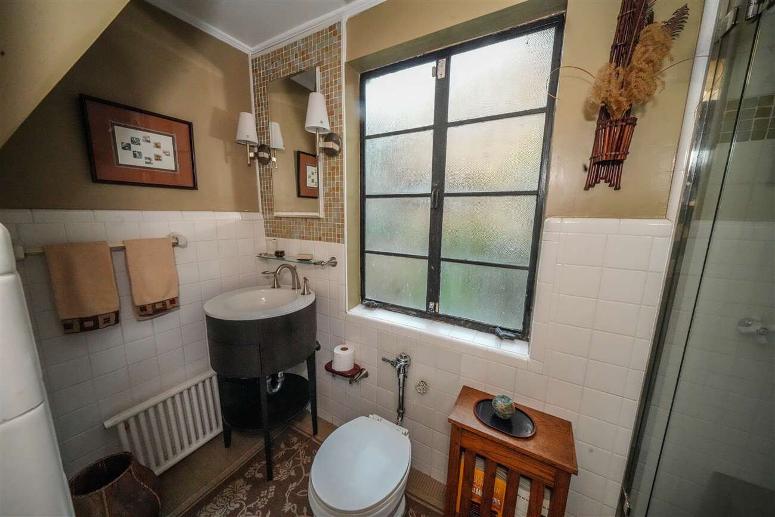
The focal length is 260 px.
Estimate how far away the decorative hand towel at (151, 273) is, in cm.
120.3
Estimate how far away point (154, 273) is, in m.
1.181
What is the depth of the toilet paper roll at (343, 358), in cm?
139.1
